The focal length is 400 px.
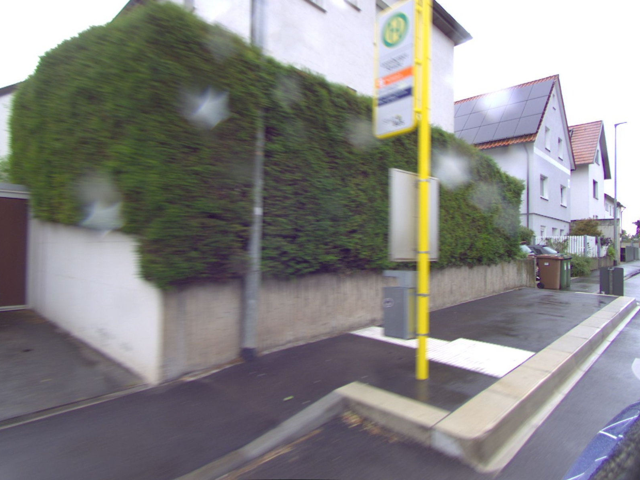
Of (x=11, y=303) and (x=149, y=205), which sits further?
(x=11, y=303)

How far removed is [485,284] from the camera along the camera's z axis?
9.60 metres

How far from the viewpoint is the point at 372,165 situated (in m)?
5.79

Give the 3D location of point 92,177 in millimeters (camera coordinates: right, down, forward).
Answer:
(-2634, -698, 4416)

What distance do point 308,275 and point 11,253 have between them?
6.09 meters

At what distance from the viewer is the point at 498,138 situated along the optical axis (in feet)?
71.2

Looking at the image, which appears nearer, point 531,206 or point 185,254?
point 185,254

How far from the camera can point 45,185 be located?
19.5 ft

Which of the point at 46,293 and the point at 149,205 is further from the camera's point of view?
the point at 46,293

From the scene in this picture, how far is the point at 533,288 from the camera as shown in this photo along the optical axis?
11.0m

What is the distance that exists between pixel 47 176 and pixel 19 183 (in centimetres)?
214

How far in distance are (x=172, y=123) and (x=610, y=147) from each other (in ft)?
131

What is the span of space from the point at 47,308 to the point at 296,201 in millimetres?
4924

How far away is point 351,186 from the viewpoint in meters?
5.47

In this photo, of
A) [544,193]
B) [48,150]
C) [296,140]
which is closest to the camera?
[296,140]

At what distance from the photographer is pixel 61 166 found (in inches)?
206

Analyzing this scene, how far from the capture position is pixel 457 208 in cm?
792

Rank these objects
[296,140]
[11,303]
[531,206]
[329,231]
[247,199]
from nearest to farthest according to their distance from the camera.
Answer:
[247,199], [296,140], [329,231], [11,303], [531,206]

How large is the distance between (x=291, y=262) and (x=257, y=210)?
2.62ft

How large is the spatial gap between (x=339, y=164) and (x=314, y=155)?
0.52 meters

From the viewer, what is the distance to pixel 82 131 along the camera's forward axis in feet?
14.8

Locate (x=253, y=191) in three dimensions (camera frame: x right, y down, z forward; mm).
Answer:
(-735, -506, 4298)

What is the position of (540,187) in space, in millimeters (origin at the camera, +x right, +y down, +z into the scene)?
(11233, -2587, 21126)
